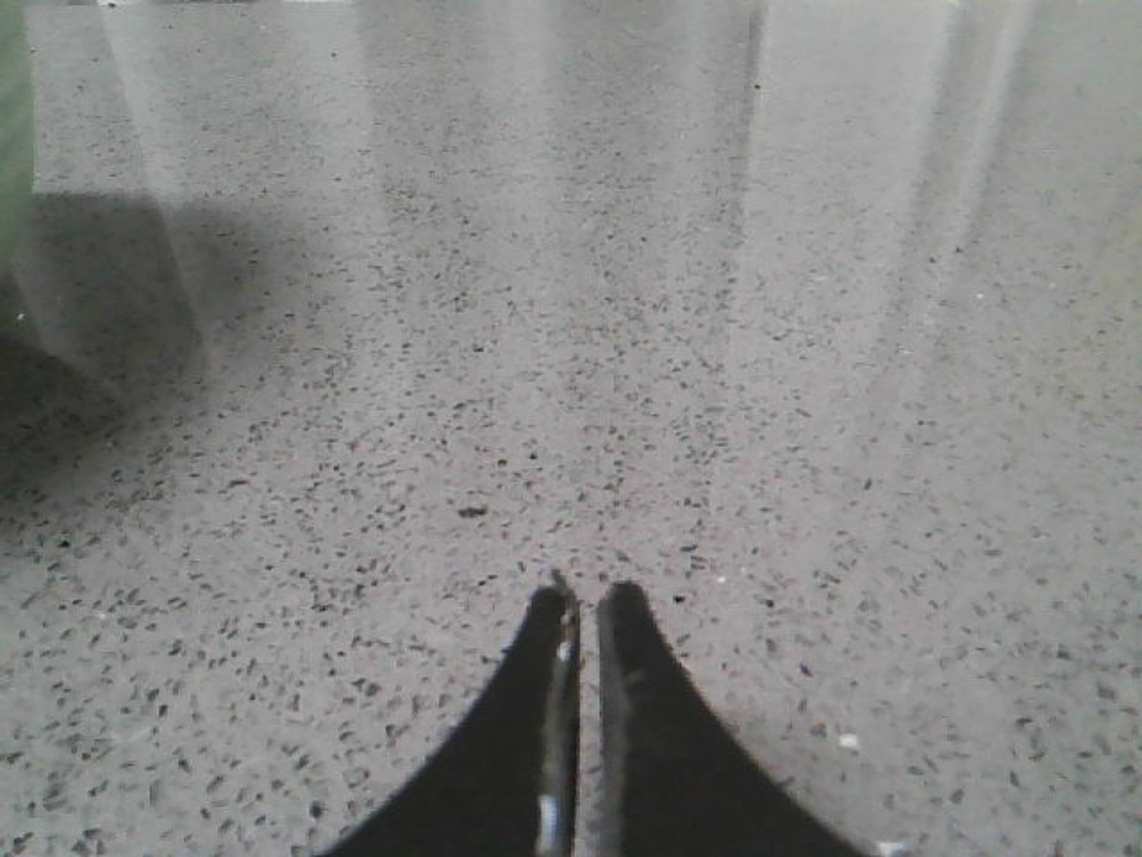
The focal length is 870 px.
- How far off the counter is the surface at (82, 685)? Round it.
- 0.00 metres
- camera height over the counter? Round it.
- 0.13 metres
